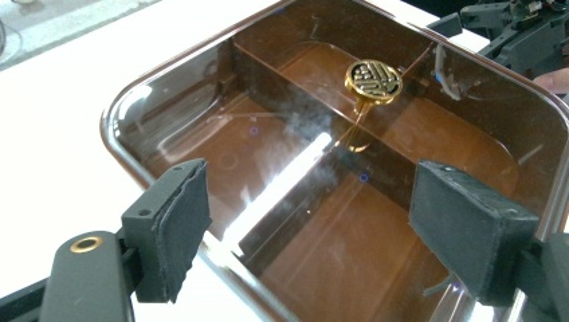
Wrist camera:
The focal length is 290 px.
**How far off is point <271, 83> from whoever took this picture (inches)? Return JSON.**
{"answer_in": 9.4}

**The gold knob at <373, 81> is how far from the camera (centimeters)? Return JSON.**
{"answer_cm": 16.8}

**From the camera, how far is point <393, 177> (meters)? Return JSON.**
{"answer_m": 0.212}

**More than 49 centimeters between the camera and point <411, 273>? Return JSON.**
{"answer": false}

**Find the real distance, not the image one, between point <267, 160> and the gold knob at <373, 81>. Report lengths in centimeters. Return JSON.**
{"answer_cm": 10.5}

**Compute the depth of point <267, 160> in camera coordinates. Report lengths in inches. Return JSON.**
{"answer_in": 9.3}

